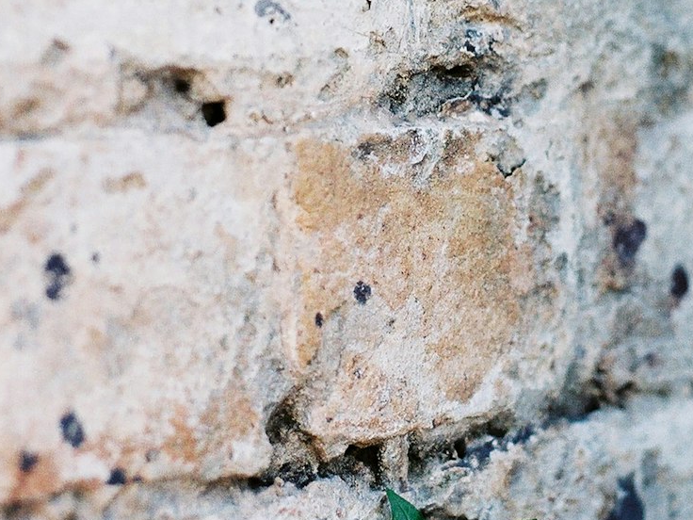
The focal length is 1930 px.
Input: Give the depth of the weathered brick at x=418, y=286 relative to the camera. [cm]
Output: About 44.2cm
